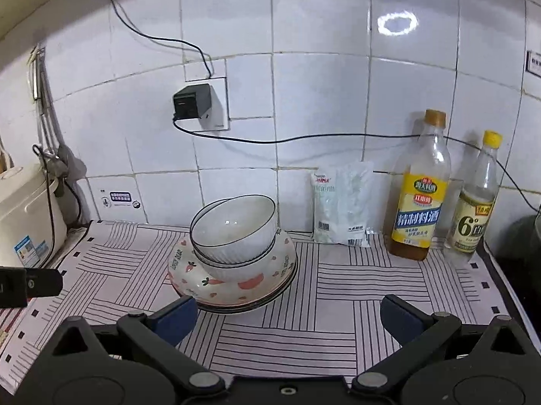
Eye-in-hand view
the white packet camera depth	18.2 inches.
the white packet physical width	3.7 inches.
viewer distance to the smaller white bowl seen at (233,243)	13.4 inches.
